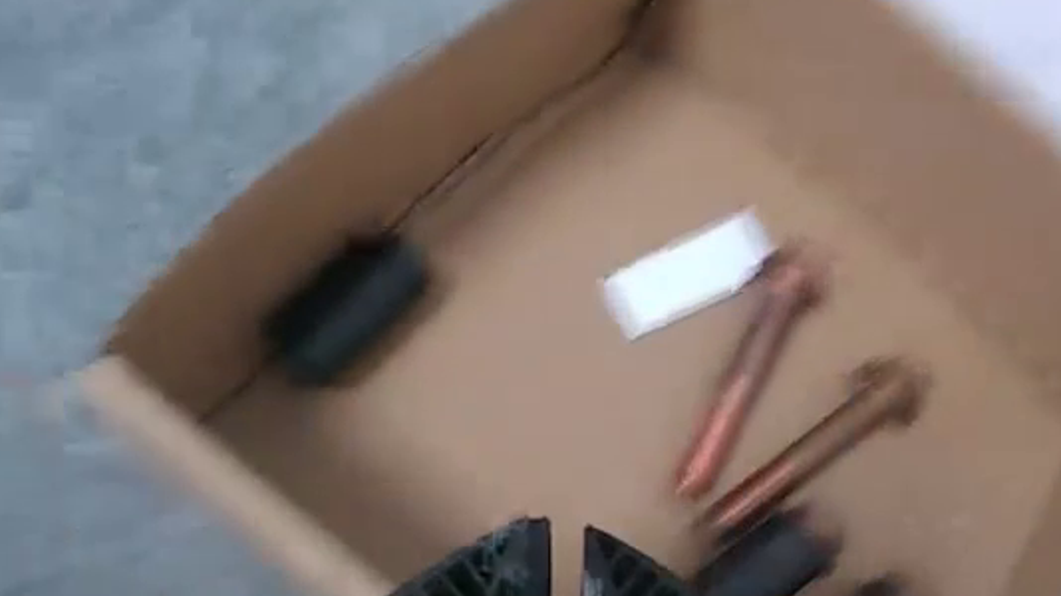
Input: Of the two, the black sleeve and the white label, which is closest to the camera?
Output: black sleeve
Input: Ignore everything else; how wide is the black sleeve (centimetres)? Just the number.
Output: 2.0
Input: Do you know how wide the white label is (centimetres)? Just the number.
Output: 2.0
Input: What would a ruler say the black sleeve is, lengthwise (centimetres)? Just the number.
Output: 3.9
